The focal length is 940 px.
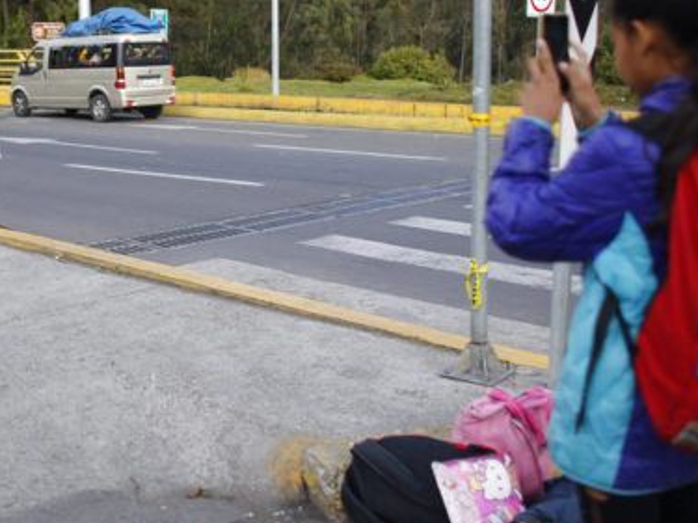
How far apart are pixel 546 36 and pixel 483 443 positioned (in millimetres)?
1498

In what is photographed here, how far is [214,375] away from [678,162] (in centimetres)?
307

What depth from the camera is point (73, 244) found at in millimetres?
7364

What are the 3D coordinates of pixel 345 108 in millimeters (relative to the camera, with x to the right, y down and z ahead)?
(-87, -3335, 20622)

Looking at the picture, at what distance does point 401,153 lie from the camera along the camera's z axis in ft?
45.0

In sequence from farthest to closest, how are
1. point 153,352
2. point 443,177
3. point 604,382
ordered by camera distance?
point 443,177, point 153,352, point 604,382

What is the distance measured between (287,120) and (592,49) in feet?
58.0

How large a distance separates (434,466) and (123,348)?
7.23ft

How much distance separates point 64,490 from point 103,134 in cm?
1495

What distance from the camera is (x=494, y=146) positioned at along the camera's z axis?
1506cm

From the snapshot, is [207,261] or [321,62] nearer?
[207,261]

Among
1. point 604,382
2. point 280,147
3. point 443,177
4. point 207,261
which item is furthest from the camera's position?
point 280,147

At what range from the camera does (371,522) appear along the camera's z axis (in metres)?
3.13

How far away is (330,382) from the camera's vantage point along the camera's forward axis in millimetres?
4403

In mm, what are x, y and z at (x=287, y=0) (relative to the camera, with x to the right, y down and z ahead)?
(-2836, -12176, 43414)

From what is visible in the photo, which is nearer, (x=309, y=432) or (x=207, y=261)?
(x=309, y=432)

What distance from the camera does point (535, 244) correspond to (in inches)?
73.8

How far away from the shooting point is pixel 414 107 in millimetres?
19155

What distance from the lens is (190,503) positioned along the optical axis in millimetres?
3407

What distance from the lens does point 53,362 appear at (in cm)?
456

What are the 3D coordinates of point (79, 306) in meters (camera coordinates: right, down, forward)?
(-1.59, 0.27, 5.45)

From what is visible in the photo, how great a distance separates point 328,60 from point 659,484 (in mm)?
39313

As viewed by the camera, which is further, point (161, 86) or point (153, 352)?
point (161, 86)
